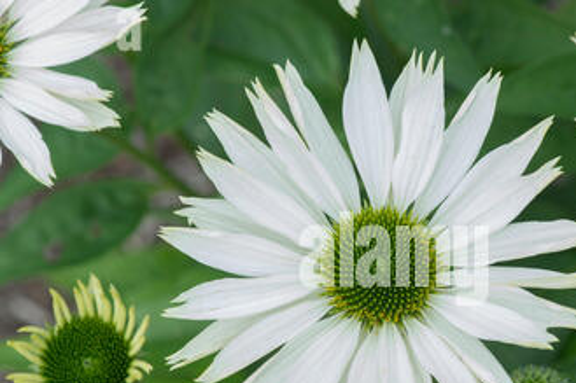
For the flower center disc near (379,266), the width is 1.1 in.
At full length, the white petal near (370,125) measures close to 1.4 in.
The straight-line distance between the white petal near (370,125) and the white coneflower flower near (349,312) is 1.7 in.
